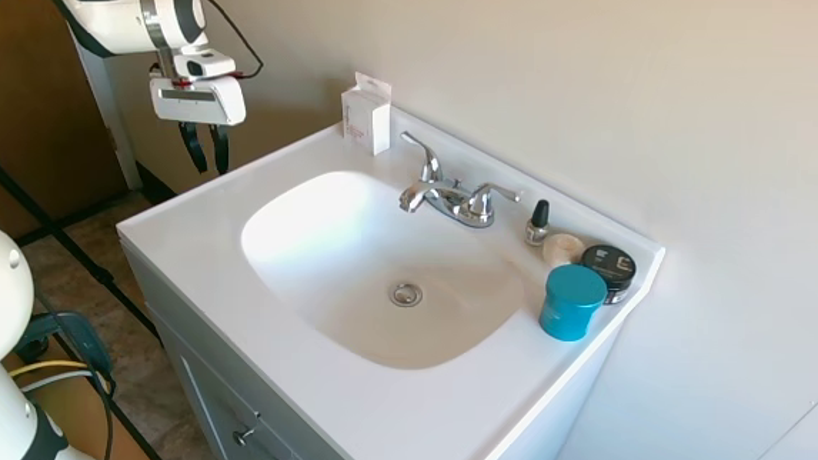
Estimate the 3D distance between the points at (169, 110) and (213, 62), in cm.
15.4
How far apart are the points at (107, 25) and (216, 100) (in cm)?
18.5
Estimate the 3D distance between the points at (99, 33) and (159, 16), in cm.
8.8
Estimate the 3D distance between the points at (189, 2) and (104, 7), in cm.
11.3
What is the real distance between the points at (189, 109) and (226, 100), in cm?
9.8
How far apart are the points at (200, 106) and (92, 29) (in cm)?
20.1
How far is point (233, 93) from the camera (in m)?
0.932
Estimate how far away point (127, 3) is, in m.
0.789
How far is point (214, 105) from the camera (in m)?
0.938
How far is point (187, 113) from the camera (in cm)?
98.2
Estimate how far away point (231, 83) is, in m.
0.931
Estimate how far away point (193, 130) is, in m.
1.018
